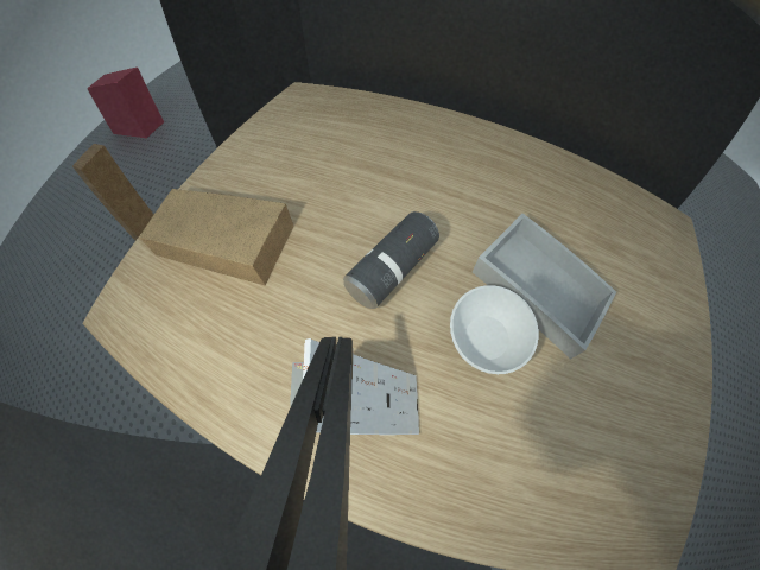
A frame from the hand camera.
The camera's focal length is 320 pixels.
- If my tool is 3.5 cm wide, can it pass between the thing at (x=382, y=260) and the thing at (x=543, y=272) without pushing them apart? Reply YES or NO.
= YES
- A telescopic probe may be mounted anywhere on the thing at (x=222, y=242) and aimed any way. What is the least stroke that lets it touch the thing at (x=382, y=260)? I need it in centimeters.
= 10.8
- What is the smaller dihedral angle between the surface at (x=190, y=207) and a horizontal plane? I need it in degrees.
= 0
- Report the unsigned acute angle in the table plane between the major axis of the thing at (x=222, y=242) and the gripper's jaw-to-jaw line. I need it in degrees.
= 13
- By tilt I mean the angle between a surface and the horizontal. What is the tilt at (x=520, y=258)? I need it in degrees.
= 0
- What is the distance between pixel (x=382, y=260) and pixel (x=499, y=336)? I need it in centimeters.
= 17.0
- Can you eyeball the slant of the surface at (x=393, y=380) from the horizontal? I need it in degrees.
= 57
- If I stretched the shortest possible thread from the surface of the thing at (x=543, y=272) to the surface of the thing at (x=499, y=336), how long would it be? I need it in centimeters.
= 0.7
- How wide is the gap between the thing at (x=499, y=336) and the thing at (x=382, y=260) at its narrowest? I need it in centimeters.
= 7.1
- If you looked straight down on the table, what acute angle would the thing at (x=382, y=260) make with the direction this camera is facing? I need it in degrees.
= 41
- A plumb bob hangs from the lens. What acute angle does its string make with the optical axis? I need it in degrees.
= 28
